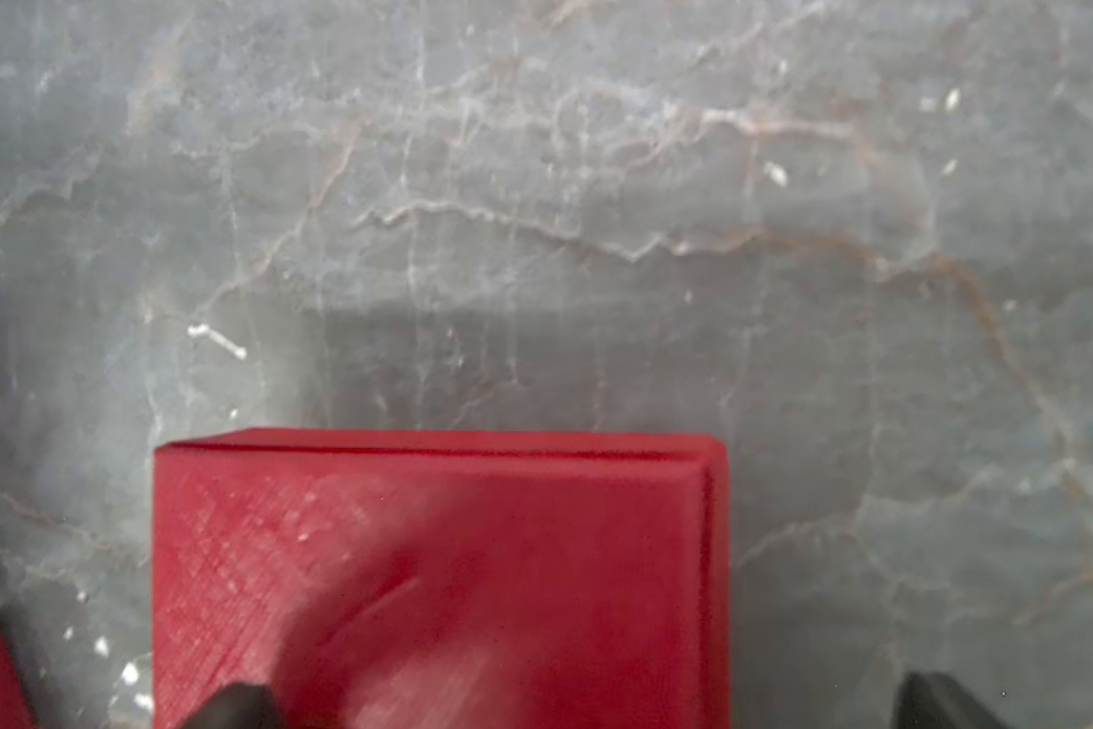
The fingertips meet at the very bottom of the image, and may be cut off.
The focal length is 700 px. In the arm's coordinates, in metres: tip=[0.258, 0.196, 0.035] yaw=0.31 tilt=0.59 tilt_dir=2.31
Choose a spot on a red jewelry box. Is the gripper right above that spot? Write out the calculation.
Red jewelry box: at (472, 558)
Where the gripper would land: (591, 713)
Error right in the picture ≈ -0.013 m
Error up in the picture ≈ 0.021 m
Picture right, in the arm's axes = (cos(yaw), sin(yaw)) = (cos(0.31), sin(0.31)) = (0.952, 0.305)
Picture up, in the arm's axes = (-sin(yaw), cos(yaw)) = (-0.305, 0.952)
Move = error right · picture right + error up · picture up = -0.013 · (0.952, 0.305) + 0.021 · (-0.305, 0.952) = (-0.019, 0.016) m
Goal = tip + move = (0.258, 0.196) + (-0.019, 0.016) = (0.239, 0.212) m
Distance to move = √((-0.019)² + 0.016²) = 0.025 m
Lined up (within 0.02 m)? 0.025 ≥ 0.02, so no
